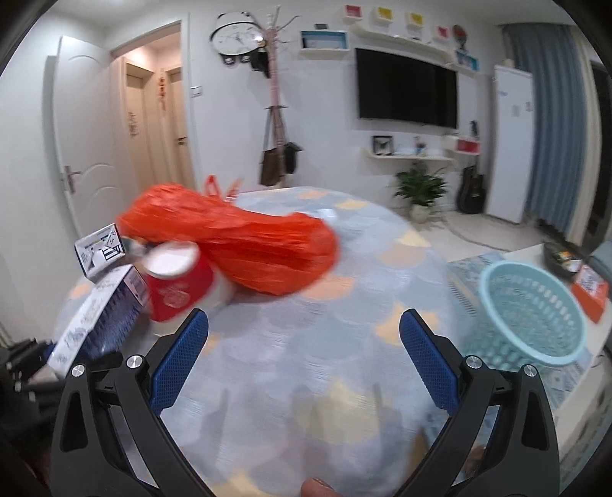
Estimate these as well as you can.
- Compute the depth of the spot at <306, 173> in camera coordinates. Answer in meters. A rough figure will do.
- 1.8 meters
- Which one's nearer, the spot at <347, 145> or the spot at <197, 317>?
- The spot at <197, 317>
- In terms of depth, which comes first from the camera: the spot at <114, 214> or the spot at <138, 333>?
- The spot at <138, 333>
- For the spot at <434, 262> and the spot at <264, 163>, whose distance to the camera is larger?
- The spot at <264, 163>
